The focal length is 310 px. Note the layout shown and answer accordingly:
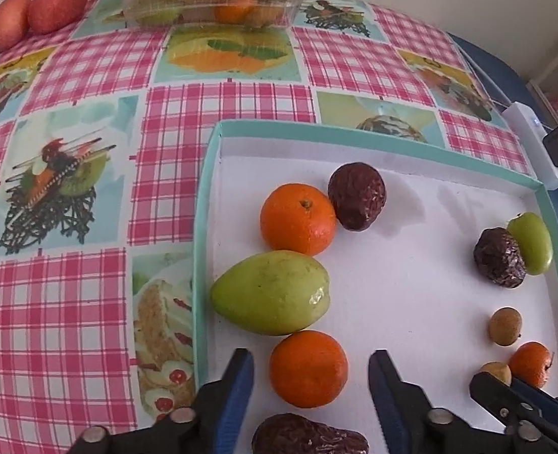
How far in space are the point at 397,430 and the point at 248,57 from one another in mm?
260

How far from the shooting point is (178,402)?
126 mm

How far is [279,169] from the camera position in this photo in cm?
18.7

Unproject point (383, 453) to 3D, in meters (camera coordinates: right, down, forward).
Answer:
(0.054, 0.119, 0.125)

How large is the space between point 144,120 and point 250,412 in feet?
0.62

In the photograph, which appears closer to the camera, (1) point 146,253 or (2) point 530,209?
(1) point 146,253

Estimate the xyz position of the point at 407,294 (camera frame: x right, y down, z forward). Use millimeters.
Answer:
(75, 38, 167)

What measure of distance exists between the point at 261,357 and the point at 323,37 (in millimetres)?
295

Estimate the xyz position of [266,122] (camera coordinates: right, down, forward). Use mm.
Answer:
(-8, -59, 167)

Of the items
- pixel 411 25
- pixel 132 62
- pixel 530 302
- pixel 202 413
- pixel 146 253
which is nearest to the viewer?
pixel 202 413

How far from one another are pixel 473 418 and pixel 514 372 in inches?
1.70

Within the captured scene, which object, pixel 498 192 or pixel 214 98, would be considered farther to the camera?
pixel 498 192

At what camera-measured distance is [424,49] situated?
1.044 ft

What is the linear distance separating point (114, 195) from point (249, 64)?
14.2 cm

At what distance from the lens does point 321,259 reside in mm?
167

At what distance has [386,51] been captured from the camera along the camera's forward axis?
0.29 m

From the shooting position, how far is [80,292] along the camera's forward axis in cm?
13.9

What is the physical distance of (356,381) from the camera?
0.14 metres

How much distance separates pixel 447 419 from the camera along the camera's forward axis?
63 mm

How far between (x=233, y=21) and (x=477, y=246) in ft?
0.94

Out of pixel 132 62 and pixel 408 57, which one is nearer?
pixel 132 62

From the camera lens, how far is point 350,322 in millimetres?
155

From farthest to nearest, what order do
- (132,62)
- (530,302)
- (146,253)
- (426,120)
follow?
(426,120) > (132,62) > (530,302) > (146,253)
